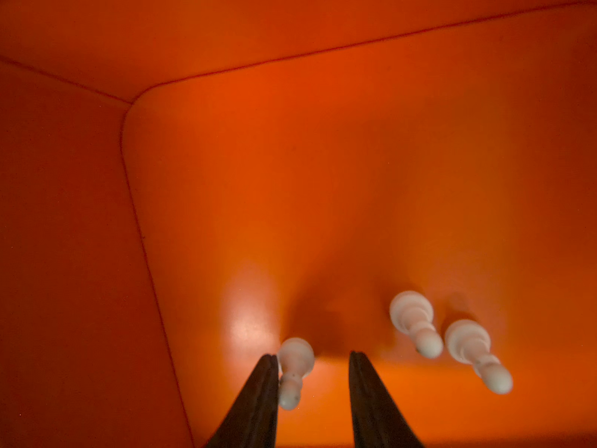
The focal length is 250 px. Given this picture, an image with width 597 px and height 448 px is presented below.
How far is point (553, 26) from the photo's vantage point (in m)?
0.075

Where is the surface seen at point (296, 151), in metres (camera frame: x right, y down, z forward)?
(-0.001, -0.025, 0.091)

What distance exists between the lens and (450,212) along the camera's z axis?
0.089 metres

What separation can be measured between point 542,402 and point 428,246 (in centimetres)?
8.0

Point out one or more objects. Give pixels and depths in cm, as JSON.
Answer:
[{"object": "white pawn", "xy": [295, 360], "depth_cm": 9.8}, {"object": "orange tray", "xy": [349, 194], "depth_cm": 9.2}]

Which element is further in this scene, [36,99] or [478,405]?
[478,405]

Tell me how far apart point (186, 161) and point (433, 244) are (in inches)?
3.83

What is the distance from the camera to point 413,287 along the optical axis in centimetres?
9.5

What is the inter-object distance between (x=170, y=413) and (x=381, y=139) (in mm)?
135

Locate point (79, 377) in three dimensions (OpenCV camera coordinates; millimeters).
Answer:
(-62, 41, 75)

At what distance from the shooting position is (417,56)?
0.081 meters

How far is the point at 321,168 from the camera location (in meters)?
0.091

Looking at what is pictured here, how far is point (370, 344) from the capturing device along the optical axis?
0.102 metres

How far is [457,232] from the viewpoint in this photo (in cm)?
9.0

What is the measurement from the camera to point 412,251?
9.3cm

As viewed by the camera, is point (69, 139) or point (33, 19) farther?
point (69, 139)

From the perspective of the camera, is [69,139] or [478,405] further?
[478,405]

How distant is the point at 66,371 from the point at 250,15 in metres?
0.099
